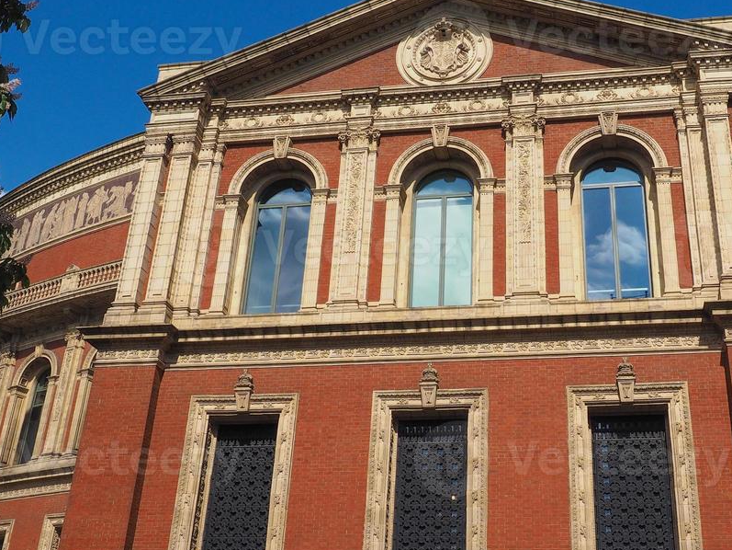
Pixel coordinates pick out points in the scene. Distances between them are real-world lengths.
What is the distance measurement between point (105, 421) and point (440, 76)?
402 inches

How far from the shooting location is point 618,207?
18.3m

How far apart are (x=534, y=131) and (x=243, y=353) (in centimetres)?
761

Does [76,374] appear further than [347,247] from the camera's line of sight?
Yes

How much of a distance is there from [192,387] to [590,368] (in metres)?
7.84

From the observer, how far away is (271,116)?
2092cm

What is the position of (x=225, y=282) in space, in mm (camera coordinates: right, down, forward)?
(-2969, 165, 19361)

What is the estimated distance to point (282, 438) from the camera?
17.2 metres

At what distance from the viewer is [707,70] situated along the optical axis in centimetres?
1816

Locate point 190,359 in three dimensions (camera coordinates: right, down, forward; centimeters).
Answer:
(-353, 170, 1849)

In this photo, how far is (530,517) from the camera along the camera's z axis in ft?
50.2

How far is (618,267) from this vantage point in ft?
57.6

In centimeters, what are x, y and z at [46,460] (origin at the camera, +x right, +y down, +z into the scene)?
(-936, 544, 2720)

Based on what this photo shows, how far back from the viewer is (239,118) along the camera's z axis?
69.3 ft

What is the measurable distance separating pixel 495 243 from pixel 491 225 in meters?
0.42

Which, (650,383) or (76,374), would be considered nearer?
(650,383)

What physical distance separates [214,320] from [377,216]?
4.01 m

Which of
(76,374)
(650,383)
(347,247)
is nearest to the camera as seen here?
(650,383)

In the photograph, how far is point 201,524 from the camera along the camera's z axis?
1708 centimetres

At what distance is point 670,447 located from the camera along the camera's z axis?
15456 mm

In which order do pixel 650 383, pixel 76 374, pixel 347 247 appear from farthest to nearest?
1. pixel 76 374
2. pixel 347 247
3. pixel 650 383

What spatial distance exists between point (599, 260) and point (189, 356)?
28.0ft
